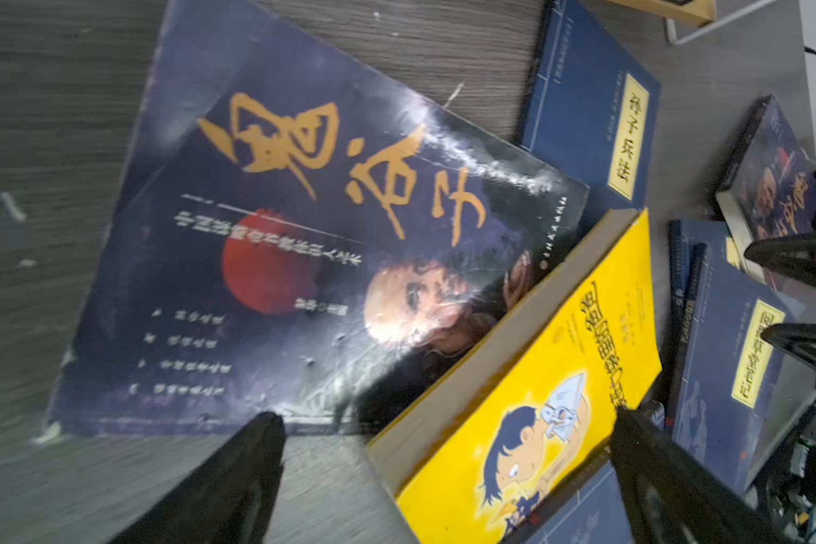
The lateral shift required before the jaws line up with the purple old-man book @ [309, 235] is 55mm left.
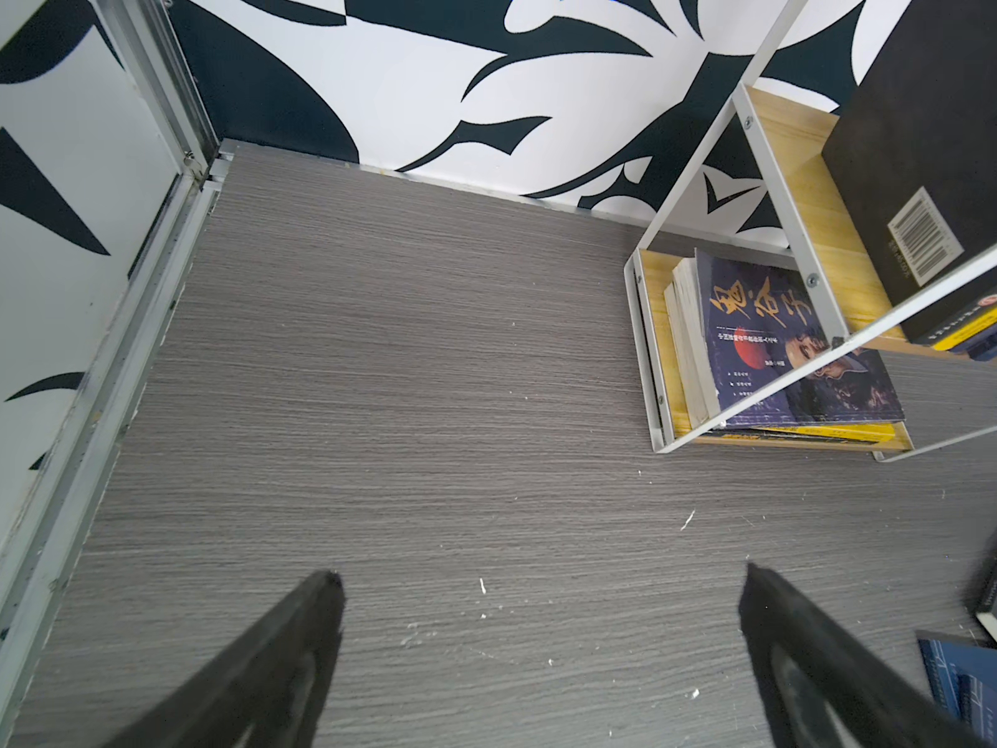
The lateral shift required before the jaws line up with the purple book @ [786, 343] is 225mm right.
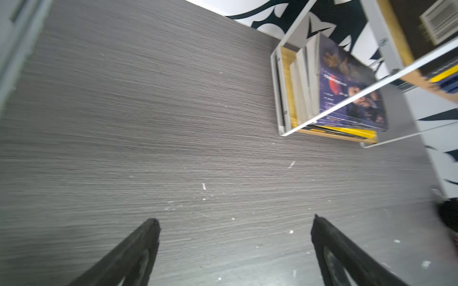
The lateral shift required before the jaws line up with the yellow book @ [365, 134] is 303mm right.
